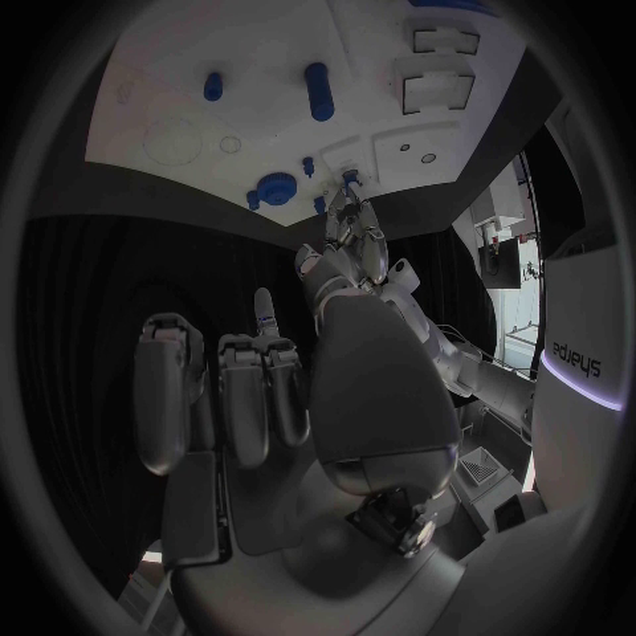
Give me the depth of the point at (x=455, y=274). Give it in cm. -> 112.5 cm
camera to the point at (x=319, y=127) longer than camera to the point at (x=461, y=220)? -> no
Camera-to-point at (x=277, y=146) range (cm)? -> 16.7 cm
Can you tell how far the point at (x=452, y=288) is from the camera (cm)? -> 113.5 cm
Is the point at (x=347, y=142) at a shallower depth than the point at (x=433, y=273)? -> yes
